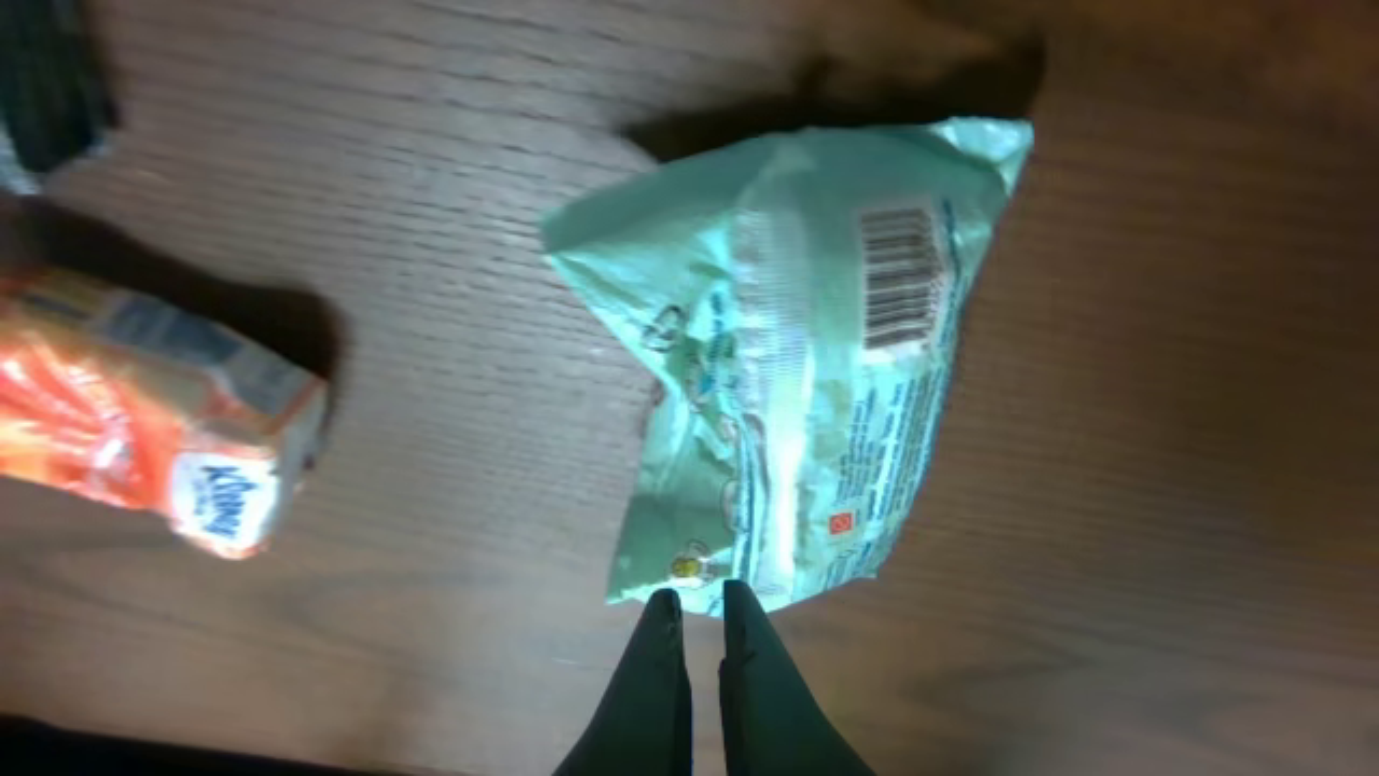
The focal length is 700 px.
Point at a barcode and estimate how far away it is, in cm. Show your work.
Position in the image: (901, 257)
Edges: (899, 208), (906, 342)
Size in pixels = sqrt((906 - 899)^2 + (342 - 208)^2) = 134 px
Actual size: about 2.2 cm
Depth = focal length * actual size / size in pixels = 700 * 2.2 / 134 = 11.5 cm
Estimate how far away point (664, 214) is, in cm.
11.4
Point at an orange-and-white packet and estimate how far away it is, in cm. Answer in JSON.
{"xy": [160, 417], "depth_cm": 14.8}
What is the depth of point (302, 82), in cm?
12.8
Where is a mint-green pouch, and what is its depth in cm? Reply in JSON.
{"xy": [772, 261], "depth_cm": 11.1}
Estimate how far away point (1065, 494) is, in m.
0.184
